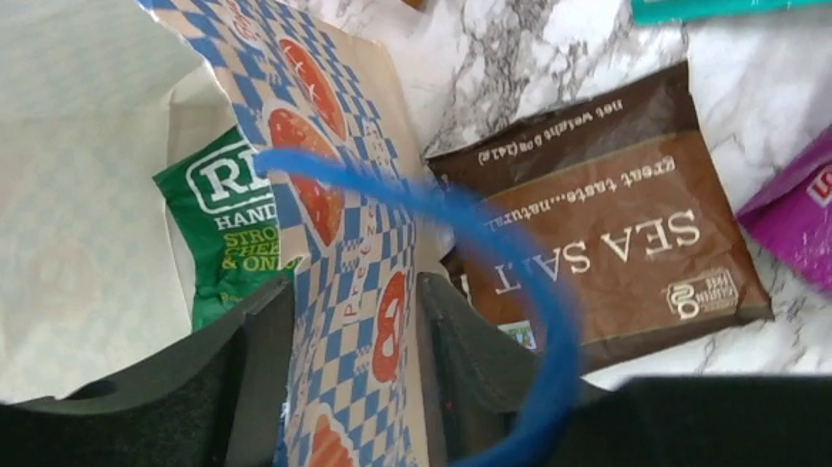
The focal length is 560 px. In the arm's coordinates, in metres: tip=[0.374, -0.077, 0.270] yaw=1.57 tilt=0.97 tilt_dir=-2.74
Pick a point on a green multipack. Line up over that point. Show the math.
Green multipack: pixel (227, 217)
Going straight down, the gripper lands at: (540, 242)
Error right in the image: about -0.231 m
Error up in the image: about 0.015 m
Image right, in the arm's axes = (cos(yaw), sin(yaw)) = (cos(1.57), sin(1.57)) = (0.001, 1.000)
Image up, in the arm's axes = (-sin(yaw), cos(yaw)) = (-1.000, 0.001)
Move = error right * image right + error up * image up = -0.231 * (0.001, 1.000) + 0.015 * (-1.000, 0.001) = (-0.015, -0.231) m
New position = tip + move = (0.374, -0.077) + (-0.015, -0.231) = (0.359, -0.308) m
Distance to move = sqrt((-0.015)^2 + (-0.231)^2) = 0.231 m
Lined up to begin with (within 0.02 m)? 0.231 >= 0.02, so no
